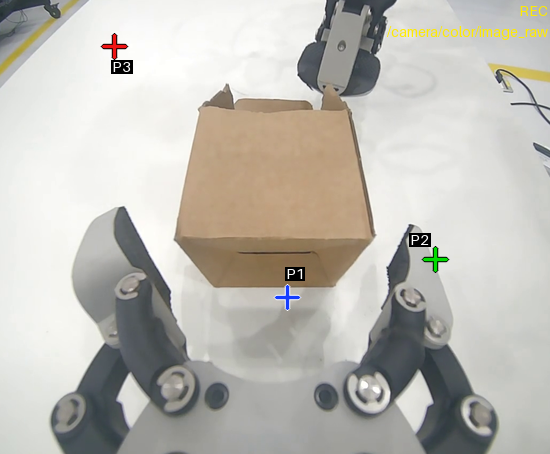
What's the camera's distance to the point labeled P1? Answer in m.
It's 0.169 m away.
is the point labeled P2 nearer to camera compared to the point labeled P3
yes
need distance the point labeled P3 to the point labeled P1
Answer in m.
Close to 0.378 m.
